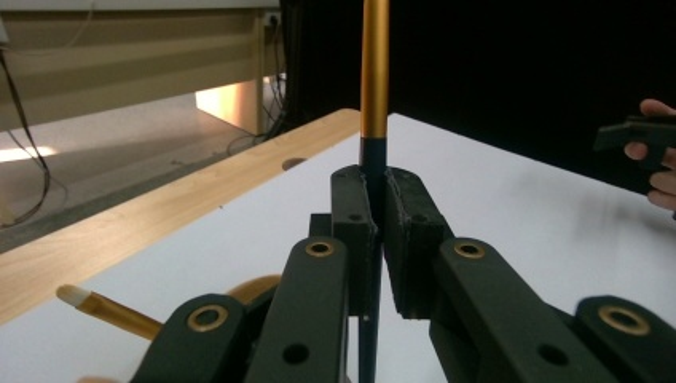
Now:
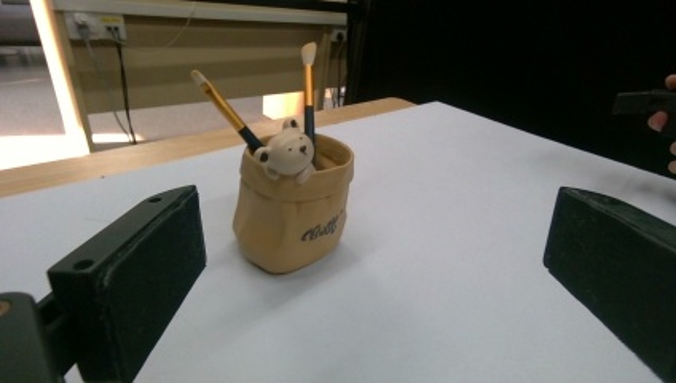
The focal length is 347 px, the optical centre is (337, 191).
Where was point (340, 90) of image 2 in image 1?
[279, 77]
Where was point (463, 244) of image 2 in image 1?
hidden
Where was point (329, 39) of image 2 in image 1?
[261, 23]
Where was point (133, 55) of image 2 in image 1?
[22, 61]
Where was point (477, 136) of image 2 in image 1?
[447, 162]
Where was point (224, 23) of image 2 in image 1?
[135, 13]
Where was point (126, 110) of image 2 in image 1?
[25, 128]
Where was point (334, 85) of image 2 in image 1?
[272, 72]
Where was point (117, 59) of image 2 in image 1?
[1, 69]
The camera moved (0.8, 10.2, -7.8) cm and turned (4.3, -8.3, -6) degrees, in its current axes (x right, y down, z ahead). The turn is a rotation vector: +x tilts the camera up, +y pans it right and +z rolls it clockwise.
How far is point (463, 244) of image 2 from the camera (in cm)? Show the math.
In image 1: hidden, so can't triangulate
Estimated depth ~ 29.9 cm
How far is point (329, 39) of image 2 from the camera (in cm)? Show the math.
In image 1: (261, 23)
Lens distortion: small
Without the rotation = (261, 23) rotated by (-4.3, 8.3, 6) degrees = (330, 53)
Shift in y = 53 - 39 = 14 px
Pixels from centre = 53 - 191 = -138 px
Depth = (focal length * move down - pixels from centre * move ahead) / shift = (347 * 10.2 - (-138) * (-7.8)) / 14 = (3539.4 - 1076.4) / 14 = 2463 / 14 = 175.9 cm
